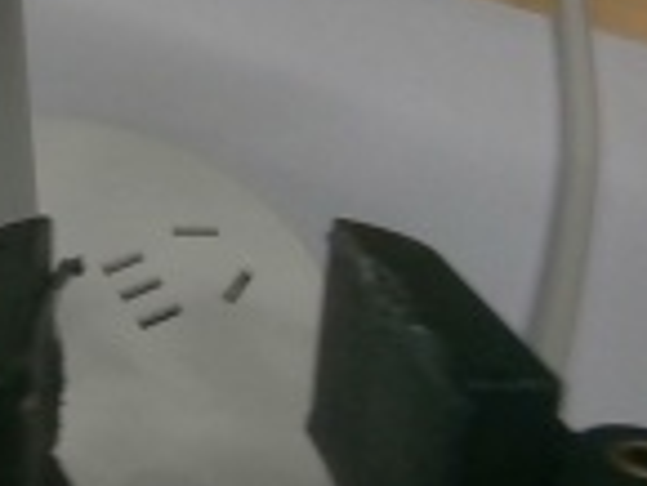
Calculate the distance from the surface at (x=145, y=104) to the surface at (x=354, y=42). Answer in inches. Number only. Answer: 2.4
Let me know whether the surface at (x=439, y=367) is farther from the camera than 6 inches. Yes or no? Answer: No
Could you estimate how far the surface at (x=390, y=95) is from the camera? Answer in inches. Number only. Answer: 9.9
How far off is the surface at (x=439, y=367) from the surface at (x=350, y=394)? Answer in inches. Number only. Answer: 0.7
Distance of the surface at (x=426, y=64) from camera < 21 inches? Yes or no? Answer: Yes
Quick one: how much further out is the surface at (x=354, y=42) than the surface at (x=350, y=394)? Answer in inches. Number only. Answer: 6.6
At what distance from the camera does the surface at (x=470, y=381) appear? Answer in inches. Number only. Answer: 3.0
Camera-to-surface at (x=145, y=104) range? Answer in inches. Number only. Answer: 9.3
